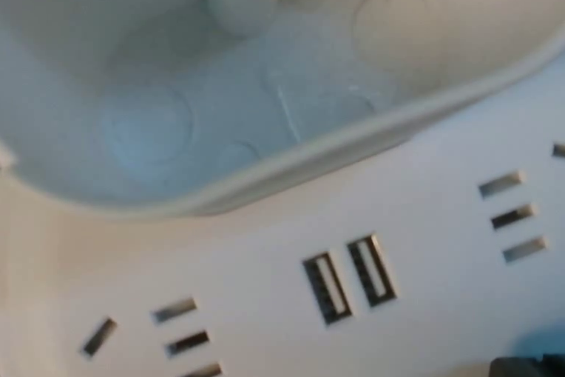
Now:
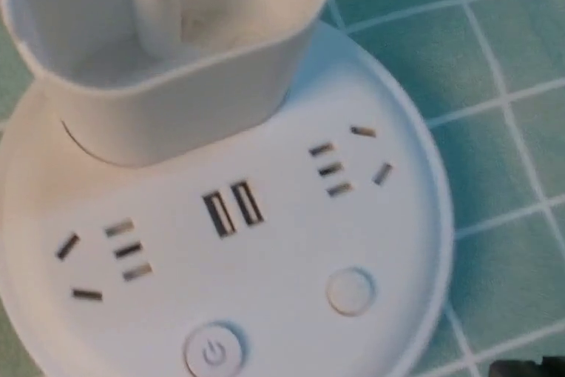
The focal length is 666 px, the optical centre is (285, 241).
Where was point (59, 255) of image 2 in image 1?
[86, 350]
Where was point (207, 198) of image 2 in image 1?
[309, 262]
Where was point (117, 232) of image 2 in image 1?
[171, 316]
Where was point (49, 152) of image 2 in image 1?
hidden
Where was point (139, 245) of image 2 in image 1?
[204, 336]
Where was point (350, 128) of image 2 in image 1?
[554, 148]
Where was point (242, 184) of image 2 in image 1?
[366, 240]
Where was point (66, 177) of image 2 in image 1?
[95, 230]
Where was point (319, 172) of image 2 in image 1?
[492, 222]
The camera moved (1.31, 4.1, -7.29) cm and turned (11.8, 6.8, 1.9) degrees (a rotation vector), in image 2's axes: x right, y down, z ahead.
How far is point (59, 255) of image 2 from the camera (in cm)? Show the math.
Match in image 1: (86, 350)
Lens distortion: small
Corrected for the turn = (86, 350) rotated by (-11.8, -6.8, -1.9) degrees = (-13, 516)
Shift in y = 516 - 255 = 261 px
Pixels from centre = 516 - 241 = 275 px
Depth = (focal length · move down - pixels from centre · move ahead) / shift = (666 · 4.1 - 275 · (-7.29)) / 261 = (2730.6 - (-2004.75)) / 261 = 4735.35 / 261 = 18.1 cm
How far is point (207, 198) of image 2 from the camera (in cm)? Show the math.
Match in image 1: (309, 262)
Lens distortion: small
Corrected for the turn = (309, 262) rotated by (-11.8, -6.8, -1.9) degrees = (232, 403)
Shift in y = 403 - 198 = 205 px
Pixels from centre = 403 - 241 = 162 px
Depth = (focal length · move down - pixels from centre · move ahead) / shift = (666 · 4.1 - 162 · (-7.29)) / 205 = (2730.6 - (-1180.98)) / 205 = 3911.58 / 205 = 19.1 cm
